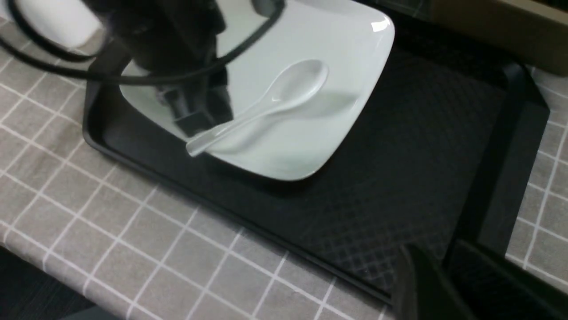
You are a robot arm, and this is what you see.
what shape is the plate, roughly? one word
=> Square
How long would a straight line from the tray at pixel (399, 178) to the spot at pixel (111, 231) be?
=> My estimate is 10.9 inches.
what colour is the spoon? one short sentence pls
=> The spoon is white.
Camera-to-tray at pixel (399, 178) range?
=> Approximately 15.5 inches.
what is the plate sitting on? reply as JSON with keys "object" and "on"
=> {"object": "plate", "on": "black tray"}
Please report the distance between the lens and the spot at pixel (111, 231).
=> It's about 14.8 inches away.
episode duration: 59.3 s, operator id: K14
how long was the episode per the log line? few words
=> 59.3 s
